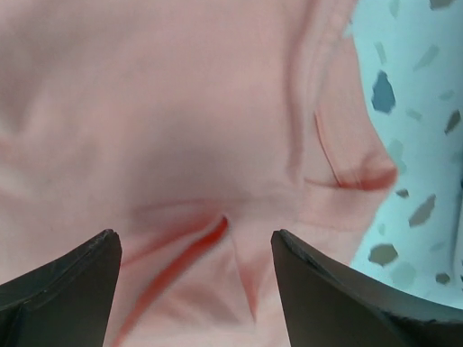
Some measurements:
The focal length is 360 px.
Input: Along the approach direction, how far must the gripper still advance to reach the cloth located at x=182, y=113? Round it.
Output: approx. 5 cm
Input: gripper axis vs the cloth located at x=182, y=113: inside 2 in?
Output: yes
